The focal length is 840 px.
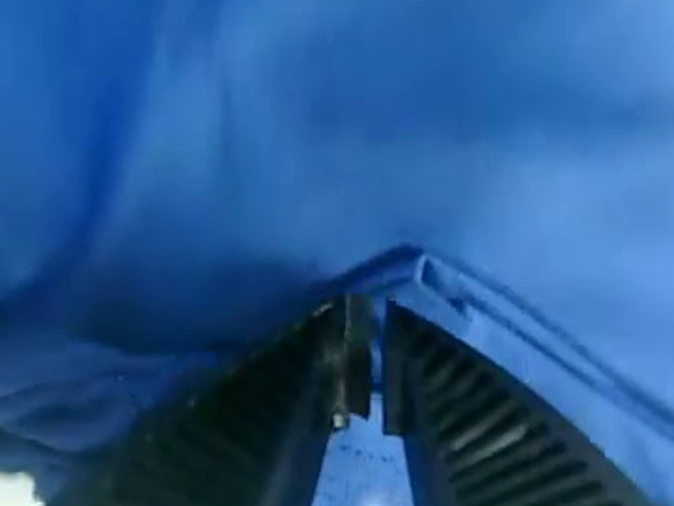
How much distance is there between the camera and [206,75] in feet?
0.455

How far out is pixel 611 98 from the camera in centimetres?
13.7

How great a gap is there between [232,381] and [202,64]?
2.17 inches

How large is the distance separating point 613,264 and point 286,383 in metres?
0.067

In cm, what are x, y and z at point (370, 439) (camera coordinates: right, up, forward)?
(0.6, -3.2, 14.7)

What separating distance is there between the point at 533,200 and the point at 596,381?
0.036 m

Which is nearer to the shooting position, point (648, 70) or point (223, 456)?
point (223, 456)

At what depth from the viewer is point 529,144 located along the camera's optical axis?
0.466 ft

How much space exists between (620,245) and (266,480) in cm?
8.0

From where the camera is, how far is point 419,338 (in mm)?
123

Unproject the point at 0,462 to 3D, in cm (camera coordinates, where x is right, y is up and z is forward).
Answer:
(-5.8, -3.6, 15.5)

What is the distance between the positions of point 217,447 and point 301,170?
0.183 ft

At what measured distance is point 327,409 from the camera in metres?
0.121

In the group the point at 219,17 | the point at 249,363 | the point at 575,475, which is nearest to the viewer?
the point at 575,475

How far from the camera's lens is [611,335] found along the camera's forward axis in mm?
149

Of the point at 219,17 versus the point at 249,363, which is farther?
the point at 219,17

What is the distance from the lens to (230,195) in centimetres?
14.1

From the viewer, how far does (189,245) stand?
0.143 metres

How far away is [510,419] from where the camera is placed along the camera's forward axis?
0.334 ft

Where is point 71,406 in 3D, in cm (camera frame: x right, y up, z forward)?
(-4.6, -2.6, 15.4)

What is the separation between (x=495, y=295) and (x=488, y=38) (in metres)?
0.045

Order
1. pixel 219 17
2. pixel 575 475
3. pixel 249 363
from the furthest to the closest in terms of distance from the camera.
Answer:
pixel 219 17 → pixel 249 363 → pixel 575 475

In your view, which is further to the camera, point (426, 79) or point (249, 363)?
point (426, 79)
